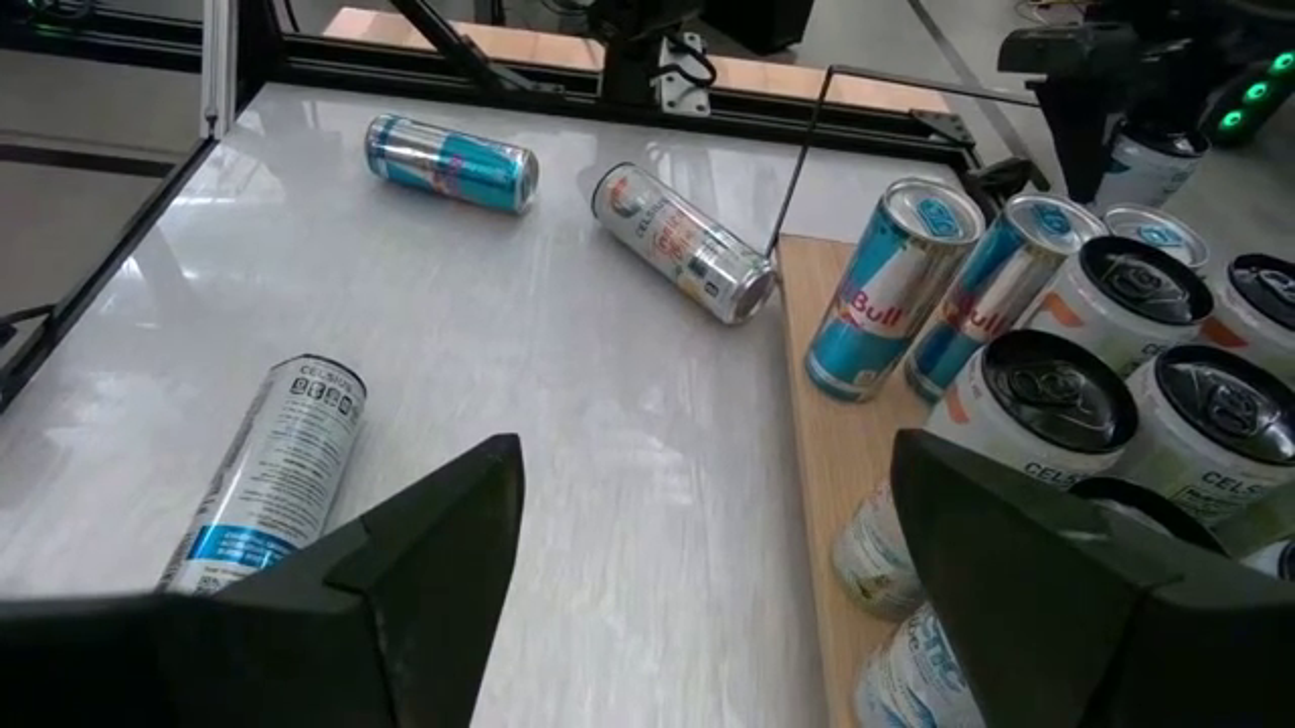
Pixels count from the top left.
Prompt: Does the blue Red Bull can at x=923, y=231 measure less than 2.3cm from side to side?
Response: No

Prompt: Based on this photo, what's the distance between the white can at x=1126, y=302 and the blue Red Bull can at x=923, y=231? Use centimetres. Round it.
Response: That's roughly 9cm.

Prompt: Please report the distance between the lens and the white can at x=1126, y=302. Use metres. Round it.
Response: It's about 0.27m away.

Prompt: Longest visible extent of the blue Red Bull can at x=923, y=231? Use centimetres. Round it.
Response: 14cm or so.

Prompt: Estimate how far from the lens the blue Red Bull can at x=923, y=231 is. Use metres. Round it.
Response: Roughly 0.32m.

